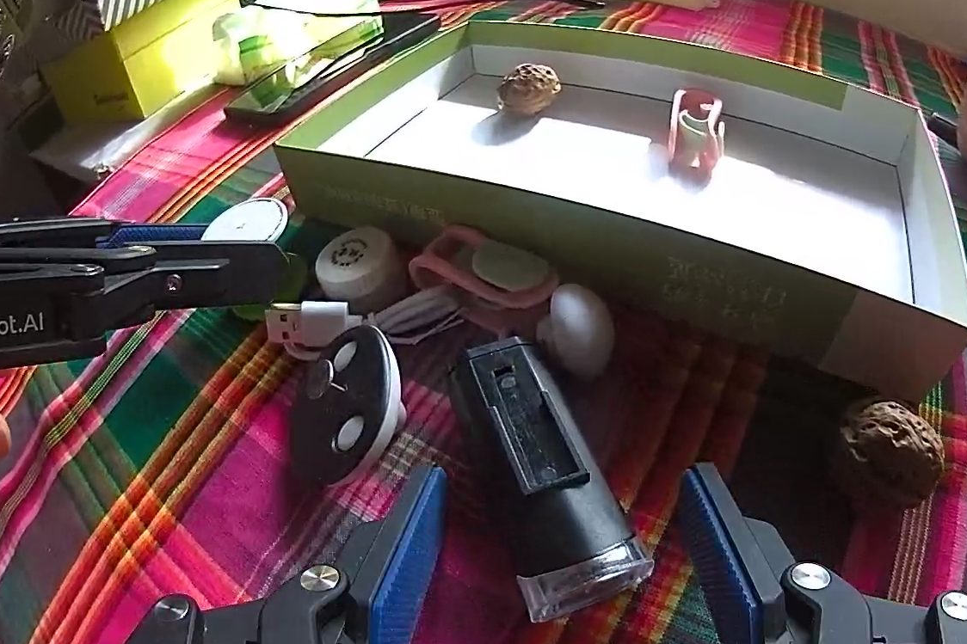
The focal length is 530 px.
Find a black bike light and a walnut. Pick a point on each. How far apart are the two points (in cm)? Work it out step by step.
Black bike light: pixel (574, 550), depth ≈ 9.6 cm
Walnut: pixel (526, 92), depth ≈ 22.1 cm
Difference across the image ≈ 15.4 cm
Depth difference = 22.1 - 9.6 = 12.5 cm
Total distance = sqrt(difference across the image^2 + depth difference^2) = sqrt(15.4^2 + 12.5^2) = 19.8 cm
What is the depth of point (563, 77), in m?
0.258
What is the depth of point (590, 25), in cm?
33.2
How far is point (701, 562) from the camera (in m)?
0.096
